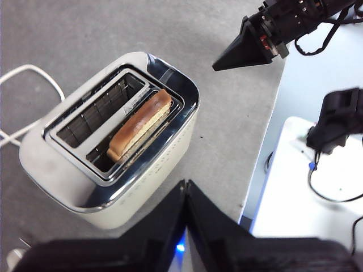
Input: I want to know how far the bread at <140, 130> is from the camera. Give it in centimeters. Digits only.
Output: 33.0
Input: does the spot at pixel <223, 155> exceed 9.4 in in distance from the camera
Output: yes
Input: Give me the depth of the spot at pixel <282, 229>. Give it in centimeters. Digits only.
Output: 49.0
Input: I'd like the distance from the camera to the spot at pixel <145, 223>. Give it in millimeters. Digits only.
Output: 87
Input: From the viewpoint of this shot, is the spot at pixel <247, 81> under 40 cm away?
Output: no
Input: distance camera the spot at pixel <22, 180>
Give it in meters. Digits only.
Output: 0.484
